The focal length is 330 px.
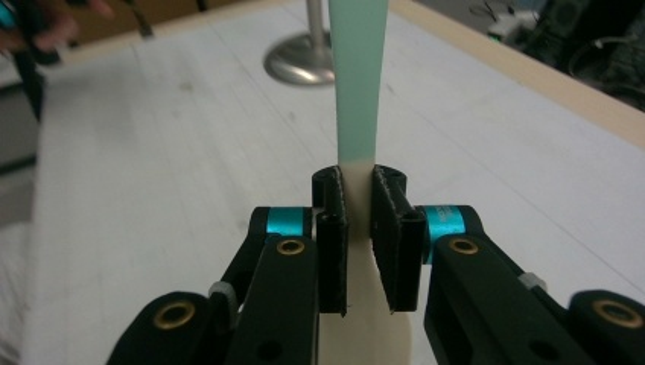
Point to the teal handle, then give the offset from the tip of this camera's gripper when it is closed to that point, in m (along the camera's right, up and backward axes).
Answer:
(358, 82), offset (0.000, 0.031, 0.030)

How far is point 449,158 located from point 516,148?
0.065 metres

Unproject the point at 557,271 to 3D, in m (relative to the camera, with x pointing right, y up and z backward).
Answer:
(0.161, -0.061, -0.225)

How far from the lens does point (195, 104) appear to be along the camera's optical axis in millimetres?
387

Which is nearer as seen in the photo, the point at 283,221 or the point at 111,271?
the point at 283,221

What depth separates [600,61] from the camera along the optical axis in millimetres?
1408

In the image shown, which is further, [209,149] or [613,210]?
[209,149]

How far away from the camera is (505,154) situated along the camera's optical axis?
0.301m

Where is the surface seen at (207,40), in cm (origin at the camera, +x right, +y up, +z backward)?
(-17.4, 21.6, -50.1)

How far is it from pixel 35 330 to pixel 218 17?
0.508 metres

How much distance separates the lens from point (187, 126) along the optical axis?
0.359m

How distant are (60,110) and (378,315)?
0.466 meters

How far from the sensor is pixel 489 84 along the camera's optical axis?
374 millimetres

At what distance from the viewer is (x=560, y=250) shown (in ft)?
0.769

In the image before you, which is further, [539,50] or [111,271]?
[539,50]

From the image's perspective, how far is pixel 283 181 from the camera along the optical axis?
0.971 ft

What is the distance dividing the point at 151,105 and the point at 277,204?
0.229 m

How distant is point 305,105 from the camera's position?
0.370 m
